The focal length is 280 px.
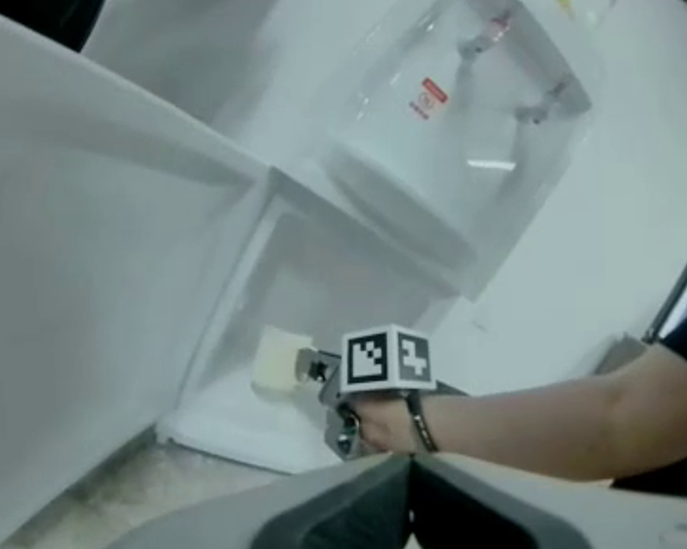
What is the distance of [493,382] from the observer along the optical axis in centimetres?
94.6

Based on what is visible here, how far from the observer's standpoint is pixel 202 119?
0.653 metres

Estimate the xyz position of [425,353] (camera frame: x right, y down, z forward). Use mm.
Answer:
(94, 91, 309)

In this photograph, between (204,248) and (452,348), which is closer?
(204,248)

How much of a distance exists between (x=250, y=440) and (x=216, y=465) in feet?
0.210

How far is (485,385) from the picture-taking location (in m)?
0.945

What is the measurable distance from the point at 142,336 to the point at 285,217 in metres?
0.182

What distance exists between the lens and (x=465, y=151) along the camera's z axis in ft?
1.033

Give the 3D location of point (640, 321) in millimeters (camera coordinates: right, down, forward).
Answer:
(1566, 196, 1009)

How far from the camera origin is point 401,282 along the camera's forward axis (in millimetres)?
347

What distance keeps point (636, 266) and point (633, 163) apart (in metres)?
0.486

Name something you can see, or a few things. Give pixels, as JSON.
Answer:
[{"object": "dark band", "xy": [421, 425]}]

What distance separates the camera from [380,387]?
27.5 centimetres

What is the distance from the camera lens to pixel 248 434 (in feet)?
1.306

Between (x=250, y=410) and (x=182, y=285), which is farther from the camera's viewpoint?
(x=250, y=410)

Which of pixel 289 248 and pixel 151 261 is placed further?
pixel 289 248

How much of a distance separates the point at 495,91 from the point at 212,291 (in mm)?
402

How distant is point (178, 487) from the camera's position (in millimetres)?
286
